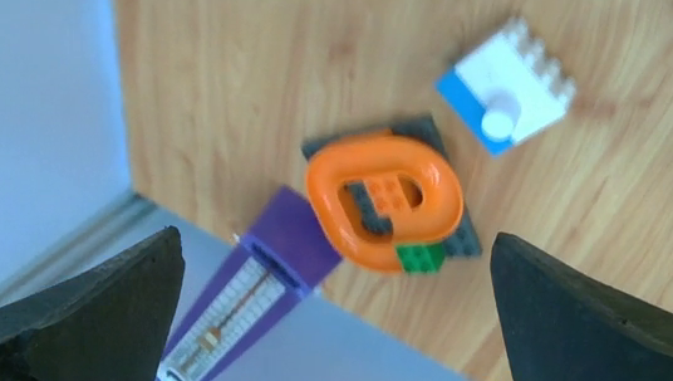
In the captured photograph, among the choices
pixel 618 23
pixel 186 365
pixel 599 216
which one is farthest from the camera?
pixel 186 365

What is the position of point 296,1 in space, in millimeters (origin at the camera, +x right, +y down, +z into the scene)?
(-30, -143, 409)

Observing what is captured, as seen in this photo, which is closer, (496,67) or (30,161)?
(496,67)

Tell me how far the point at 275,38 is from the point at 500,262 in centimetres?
34.2

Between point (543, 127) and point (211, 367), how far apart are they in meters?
0.312

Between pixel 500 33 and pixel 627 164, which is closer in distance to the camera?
pixel 500 33

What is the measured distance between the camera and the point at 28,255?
0.585 m

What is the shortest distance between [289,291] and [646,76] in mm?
327

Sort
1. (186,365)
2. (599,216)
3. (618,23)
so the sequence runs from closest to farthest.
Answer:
(618,23) < (599,216) < (186,365)

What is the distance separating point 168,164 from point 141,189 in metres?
0.080

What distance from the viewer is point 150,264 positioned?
0.124 meters

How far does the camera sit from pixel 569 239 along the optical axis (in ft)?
1.332

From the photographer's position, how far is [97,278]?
10.5 centimetres

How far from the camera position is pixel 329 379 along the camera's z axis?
0.561m

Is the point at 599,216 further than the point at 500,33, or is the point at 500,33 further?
the point at 599,216

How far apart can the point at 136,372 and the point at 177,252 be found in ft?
0.123

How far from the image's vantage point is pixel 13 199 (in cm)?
53.4

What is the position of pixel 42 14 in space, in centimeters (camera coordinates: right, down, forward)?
(-25.6, -15.3, 46.7)

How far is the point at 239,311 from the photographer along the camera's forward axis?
459 mm

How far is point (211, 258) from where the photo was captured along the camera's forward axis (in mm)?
660

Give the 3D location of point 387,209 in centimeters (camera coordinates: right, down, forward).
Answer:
(4.1, 1.5, 43.8)

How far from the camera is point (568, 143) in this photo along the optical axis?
0.365 metres

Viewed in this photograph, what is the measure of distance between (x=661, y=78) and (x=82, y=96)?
509 millimetres
